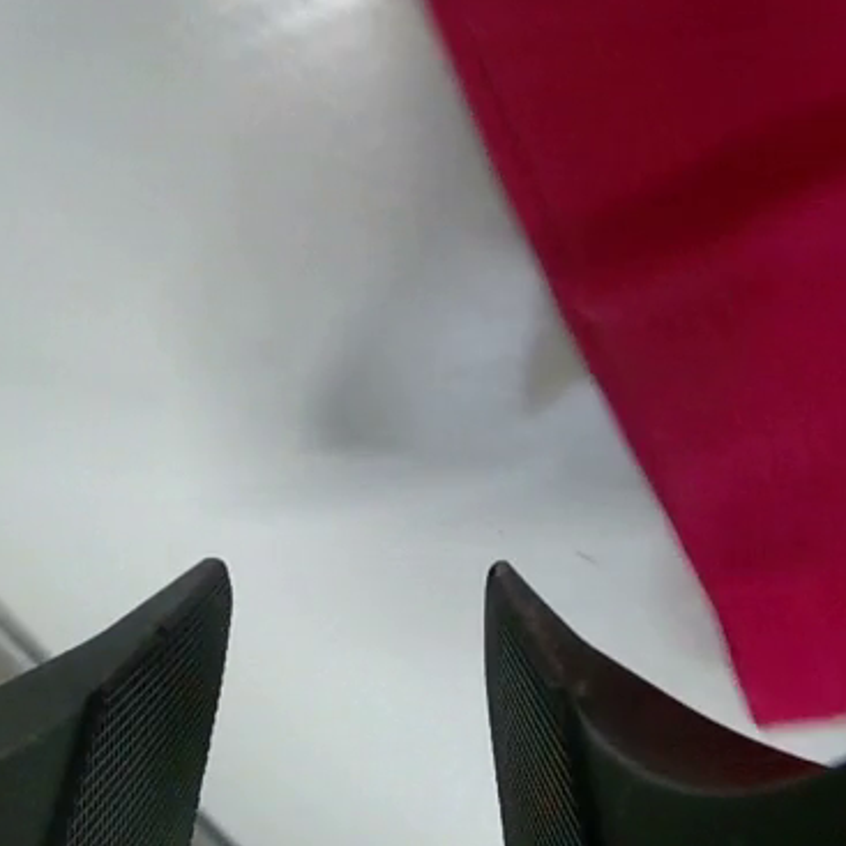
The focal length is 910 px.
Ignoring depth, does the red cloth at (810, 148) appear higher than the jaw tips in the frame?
yes
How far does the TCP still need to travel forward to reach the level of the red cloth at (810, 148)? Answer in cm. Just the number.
3.0
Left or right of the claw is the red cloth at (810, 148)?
right
